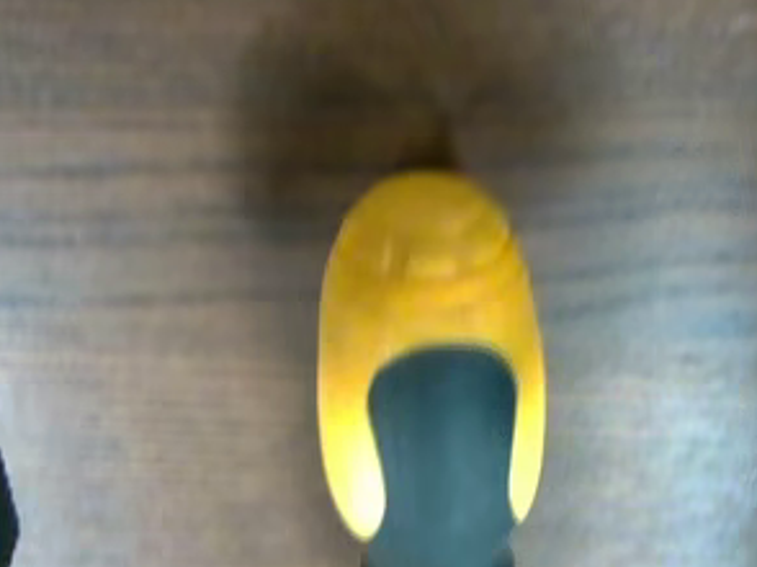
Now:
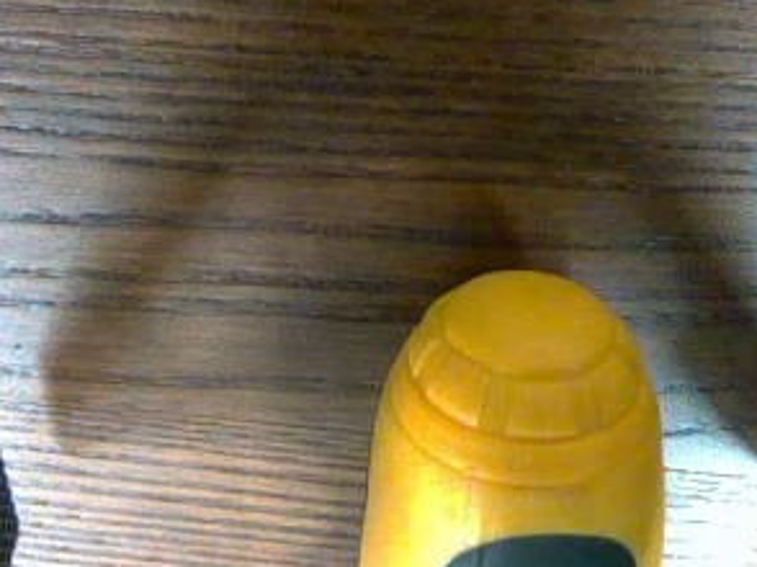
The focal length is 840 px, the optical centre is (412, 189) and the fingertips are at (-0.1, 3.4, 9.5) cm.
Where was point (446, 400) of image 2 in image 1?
[364, 261]
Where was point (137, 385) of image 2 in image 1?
[142, 306]
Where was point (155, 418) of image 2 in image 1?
[157, 333]
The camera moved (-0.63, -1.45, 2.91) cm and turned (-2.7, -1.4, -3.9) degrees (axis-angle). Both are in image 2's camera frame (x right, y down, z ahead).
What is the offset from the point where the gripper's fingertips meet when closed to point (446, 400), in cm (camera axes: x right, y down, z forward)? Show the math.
Same point in image 1: (364, 261)
Lens distortion: small
With the camera's turn undone = (364, 261) rotated by (2.7, 1.4, 3.9) degrees = (381, 219)
Disparity in y = 219 - 400 = -181 px
Pixels from centre = 219 - 189 = 30 px
Depth = (focal length × move down - pixels from centre × move ahead) / disparity = (840 × (-1.45) - 30 × 2.91) / (-181) = (-1218 - 87.3) / (-181) = -1305.3 / (-181) = 7.2 cm
Right of the camera = (x - centre x) × depth / focal length = (446 - 412) × 7.2 / 840 = 0.3 cm
Down from the camera = (y - centre y) × depth / focal length = (400 - 189) × 7.2 / 840 = 1.8 cm
From the fingertips = (right, down, depth) - fingertips = (0.3, 1.8, 7.2) - (-0.1, 3.4, 9.5) = (0.4, -1.6, -2.3) cm
Between the fingers? no
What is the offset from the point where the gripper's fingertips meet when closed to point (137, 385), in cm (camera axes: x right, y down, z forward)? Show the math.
Same point in image 1: (142, 306)
Lens distortion: small
With the camera's turn undone = (142, 306) rotated by (2.7, 1.4, 3.9) degrees = (160, 248)
Disparity in y = 248 - 385 = -137 px
Pixels from centre = 248 - 189 = 59 px
Depth = (focal length × move down - pixels from centre × move ahead) / disparity = (840 × (-1.45) - 59 × 2.91) / (-137) = (-1218 - 171.69) / (-137) = -1389.69 / (-137) = 10.1 cm
Right of the camera = (x - centre x) × depth / focal length = (137 - 412) × 10.1 / 840 = -3.3 cm
Down from the camera = (y - centre y) × depth / focal length = (385 - 189) × 10.1 / 840 = 2.4 cm
From the fingertips = (right, down, depth) - fingertips = (-3.3, 2.4, 10.1) - (-0.1, 3.4, 9.5) = (-3.2, -1.0, 0.6) cm
Between the fingers? maybe
